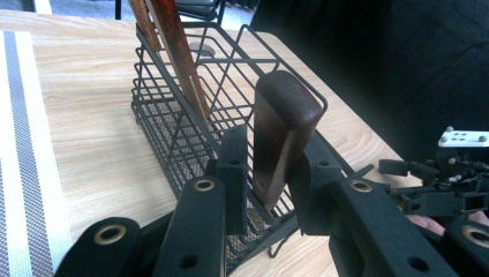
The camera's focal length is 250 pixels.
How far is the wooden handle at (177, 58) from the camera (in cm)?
13.6
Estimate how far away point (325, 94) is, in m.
0.52
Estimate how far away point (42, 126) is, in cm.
24.9
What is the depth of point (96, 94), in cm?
30.2
